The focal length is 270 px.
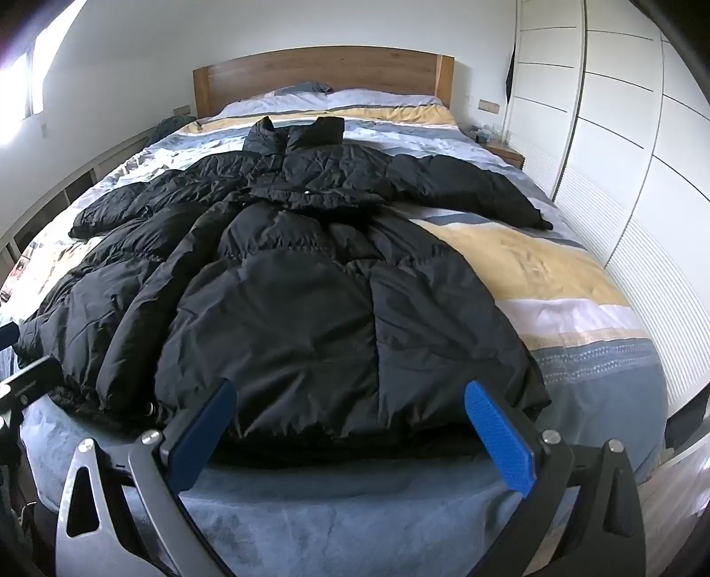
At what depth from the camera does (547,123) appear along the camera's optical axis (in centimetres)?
106.0

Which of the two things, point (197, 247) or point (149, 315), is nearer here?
point (149, 315)

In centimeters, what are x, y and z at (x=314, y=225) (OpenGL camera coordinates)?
(-4.0, 8.0, -28.8)

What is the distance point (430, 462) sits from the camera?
0.17 metres

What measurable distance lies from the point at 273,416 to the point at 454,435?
4.64 inches

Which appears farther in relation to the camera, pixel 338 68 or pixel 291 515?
pixel 338 68

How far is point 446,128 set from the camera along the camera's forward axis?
3.872 feet

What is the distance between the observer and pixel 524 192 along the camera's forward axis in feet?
1.92

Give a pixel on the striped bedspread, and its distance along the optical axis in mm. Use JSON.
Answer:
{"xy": [555, 284], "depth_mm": 323}

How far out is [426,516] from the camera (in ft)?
0.45

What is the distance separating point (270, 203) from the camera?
32.4cm

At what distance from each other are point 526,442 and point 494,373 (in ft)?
0.31

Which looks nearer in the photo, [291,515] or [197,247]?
[291,515]

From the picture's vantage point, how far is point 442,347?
179 mm

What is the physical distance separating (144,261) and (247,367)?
20.2cm

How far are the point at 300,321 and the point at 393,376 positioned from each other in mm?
78

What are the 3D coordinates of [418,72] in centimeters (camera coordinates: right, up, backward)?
(44.4, 151.5, -131.4)

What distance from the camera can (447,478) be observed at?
0.16 metres
